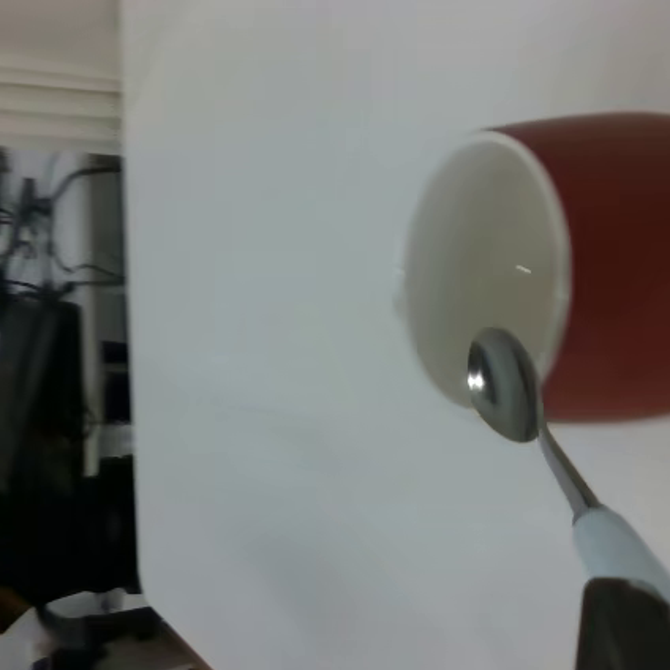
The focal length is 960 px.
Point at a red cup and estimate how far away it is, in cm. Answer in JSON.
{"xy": [620, 239], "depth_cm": 24.0}
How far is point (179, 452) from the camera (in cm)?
77.6
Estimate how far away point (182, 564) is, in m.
0.790
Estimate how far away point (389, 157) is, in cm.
46.8
